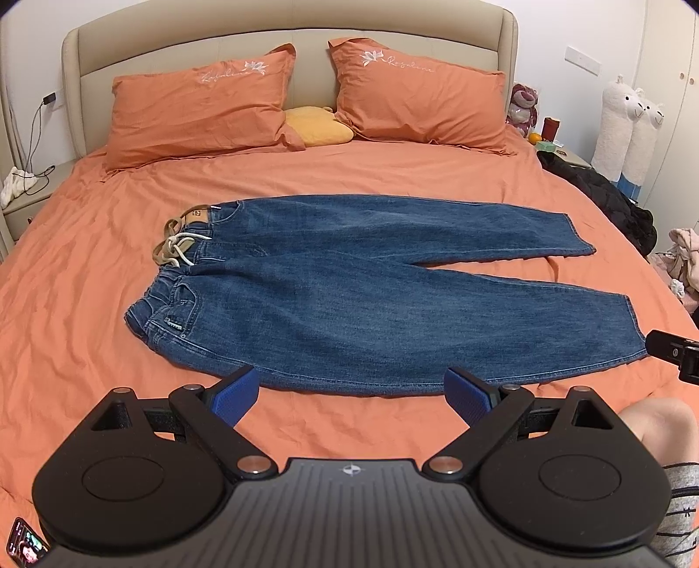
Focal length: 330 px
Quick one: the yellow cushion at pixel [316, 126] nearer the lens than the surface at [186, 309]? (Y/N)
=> N
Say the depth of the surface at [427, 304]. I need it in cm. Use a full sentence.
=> Seen from the camera, the surface at [427, 304] lies at a depth of 50.9 centimeters.
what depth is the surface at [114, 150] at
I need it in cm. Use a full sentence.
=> The camera sees the surface at [114, 150] at a depth of 79.7 centimeters.
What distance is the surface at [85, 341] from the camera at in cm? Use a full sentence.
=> In camera coordinates, the surface at [85, 341] has a depth of 38.8 centimeters.
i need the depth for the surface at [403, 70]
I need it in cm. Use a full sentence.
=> As far as I can tell, the surface at [403, 70] is 93.3 centimeters from the camera.
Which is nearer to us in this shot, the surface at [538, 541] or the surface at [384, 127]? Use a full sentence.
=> Comparing the surface at [538, 541] and the surface at [384, 127], the smaller distance from the camera belongs to the surface at [538, 541].
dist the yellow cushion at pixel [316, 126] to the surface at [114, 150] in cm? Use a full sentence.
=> The actual distance between the yellow cushion at pixel [316, 126] and the surface at [114, 150] is close to 70.7 centimeters.
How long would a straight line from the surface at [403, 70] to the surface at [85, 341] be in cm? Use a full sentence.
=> The Euclidean distance from the surface at [403, 70] to the surface at [85, 341] measures 118.7 centimeters.
